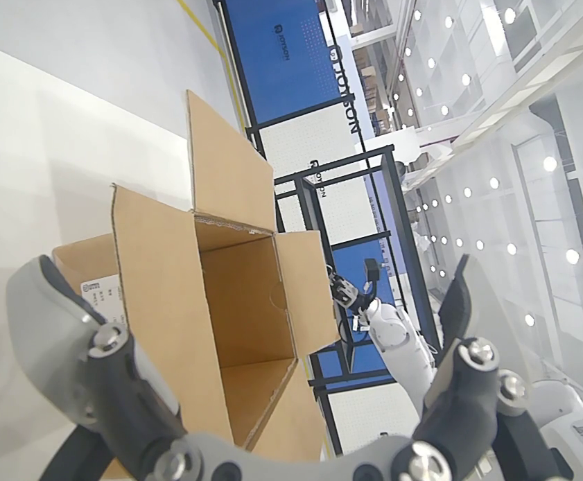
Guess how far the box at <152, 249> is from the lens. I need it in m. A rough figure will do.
About 0.2 meters
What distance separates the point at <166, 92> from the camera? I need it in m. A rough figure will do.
About 2.0 meters
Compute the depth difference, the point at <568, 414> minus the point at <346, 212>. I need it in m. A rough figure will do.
About -2.8 meters
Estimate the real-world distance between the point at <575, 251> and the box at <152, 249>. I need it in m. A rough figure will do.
About 5.6 meters
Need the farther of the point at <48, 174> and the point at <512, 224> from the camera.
The point at <512, 224>
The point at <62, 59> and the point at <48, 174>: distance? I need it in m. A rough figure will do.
About 1.2 meters
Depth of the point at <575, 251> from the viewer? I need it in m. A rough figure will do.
About 4.2 meters
